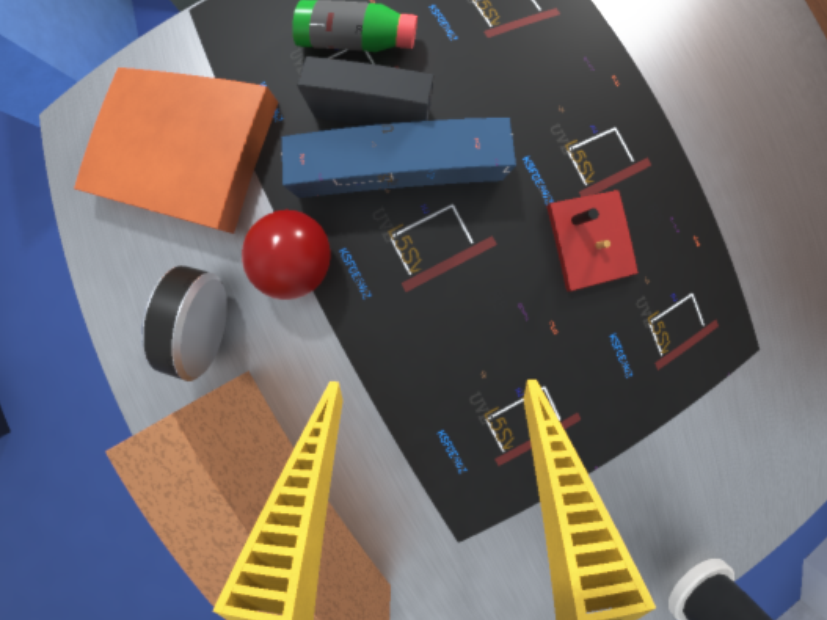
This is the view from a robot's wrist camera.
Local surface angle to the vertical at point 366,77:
90 degrees
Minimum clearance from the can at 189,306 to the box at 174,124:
3.3 centimetres
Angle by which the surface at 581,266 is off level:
0 degrees
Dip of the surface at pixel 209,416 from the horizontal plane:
90 degrees
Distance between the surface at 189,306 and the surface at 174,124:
16.0 centimetres
